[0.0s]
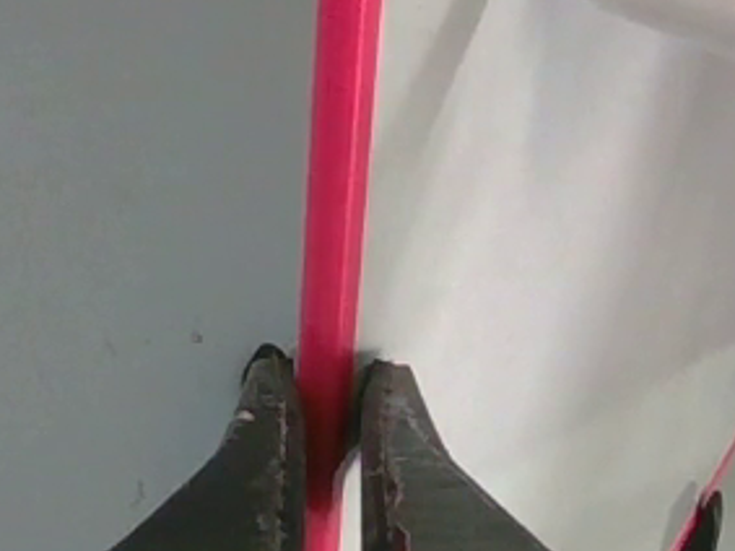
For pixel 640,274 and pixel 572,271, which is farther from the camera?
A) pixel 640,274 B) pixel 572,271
A

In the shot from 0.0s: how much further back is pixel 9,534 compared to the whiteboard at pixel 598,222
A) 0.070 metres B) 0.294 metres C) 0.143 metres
A

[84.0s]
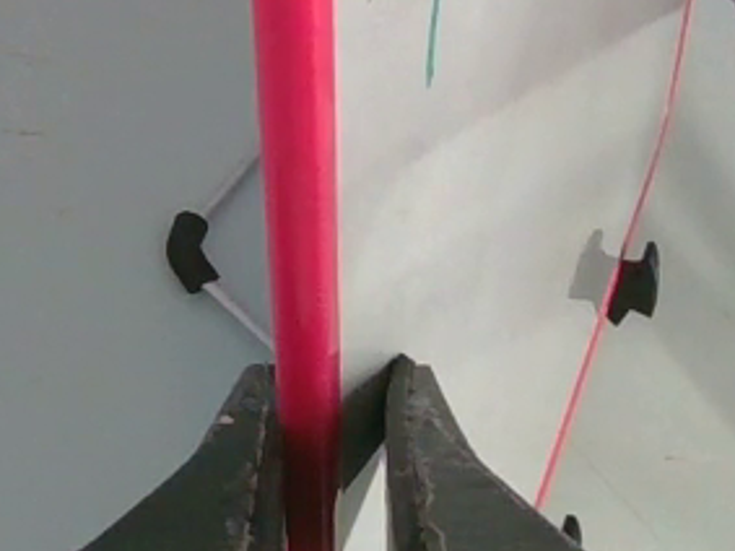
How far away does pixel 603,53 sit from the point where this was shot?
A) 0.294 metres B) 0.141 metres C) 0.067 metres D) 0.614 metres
A

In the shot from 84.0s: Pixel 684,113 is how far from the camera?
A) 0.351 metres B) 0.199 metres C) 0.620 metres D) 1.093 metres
C

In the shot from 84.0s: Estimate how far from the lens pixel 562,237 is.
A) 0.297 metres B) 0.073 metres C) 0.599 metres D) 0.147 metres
A

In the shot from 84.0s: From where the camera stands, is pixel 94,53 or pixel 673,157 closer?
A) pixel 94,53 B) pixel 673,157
A

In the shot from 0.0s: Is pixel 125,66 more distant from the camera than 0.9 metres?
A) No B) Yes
A

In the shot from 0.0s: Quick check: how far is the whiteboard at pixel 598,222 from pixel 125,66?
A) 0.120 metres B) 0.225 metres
B

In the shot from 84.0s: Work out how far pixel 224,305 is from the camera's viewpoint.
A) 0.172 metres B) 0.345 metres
B

